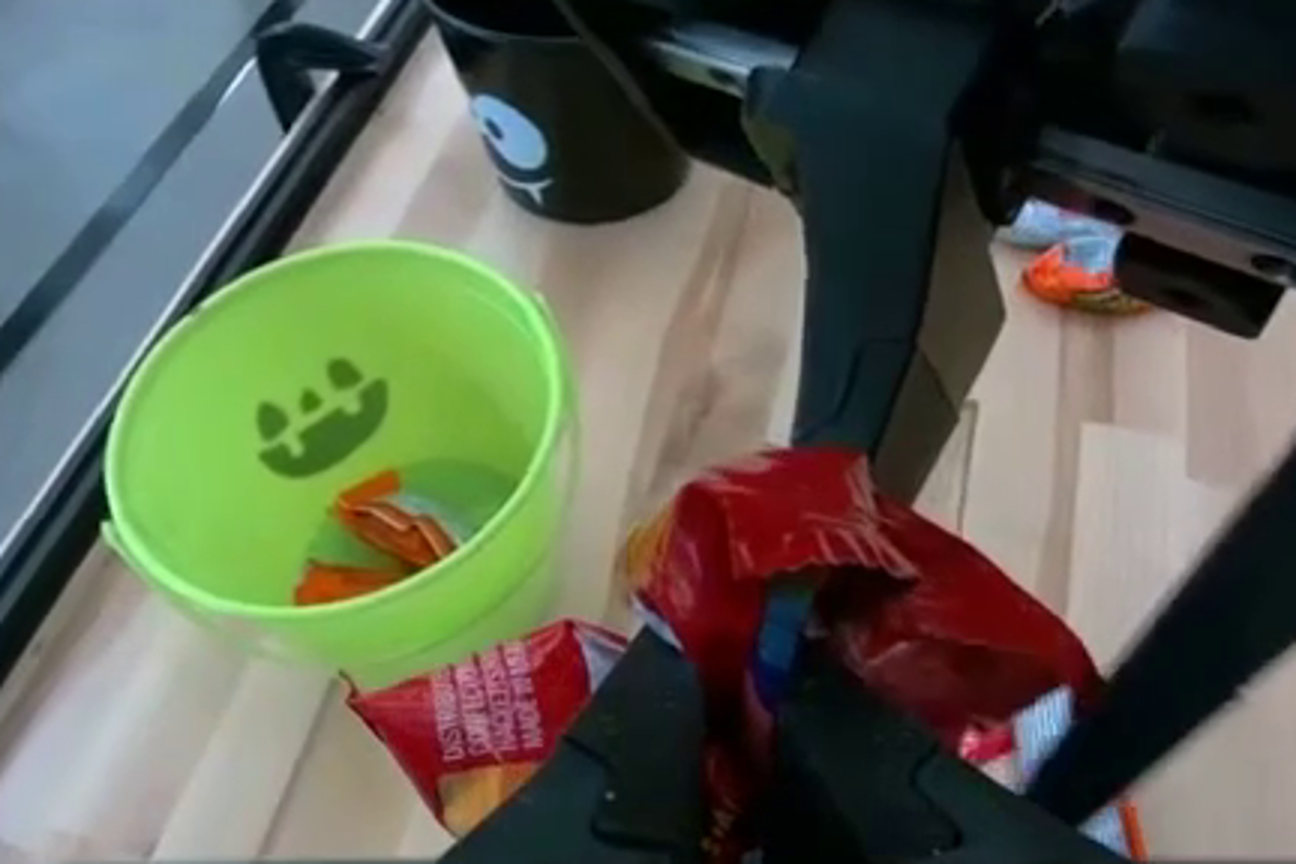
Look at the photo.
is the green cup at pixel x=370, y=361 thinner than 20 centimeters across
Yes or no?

yes

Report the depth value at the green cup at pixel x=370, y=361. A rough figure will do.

roughly 39 centimeters

